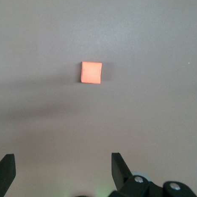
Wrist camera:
In the end effector frame, the vertical misalignment between the approach axis and the orange block near 91,72 is 9.2 centimeters up.
The orange block near 91,72 is positioned to the gripper's right.
The camera sees the orange block near 91,72 at a depth of 52.0 centimeters.
